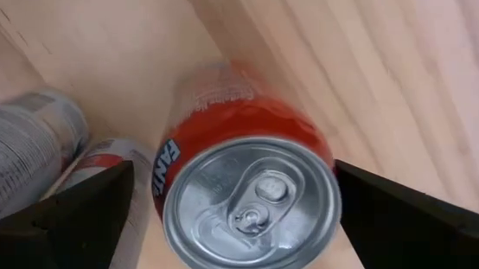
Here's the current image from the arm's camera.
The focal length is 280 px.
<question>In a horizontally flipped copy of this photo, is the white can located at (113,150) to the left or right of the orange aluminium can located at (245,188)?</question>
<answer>right</answer>
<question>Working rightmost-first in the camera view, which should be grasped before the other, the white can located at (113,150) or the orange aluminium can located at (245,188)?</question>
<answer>the orange aluminium can</answer>
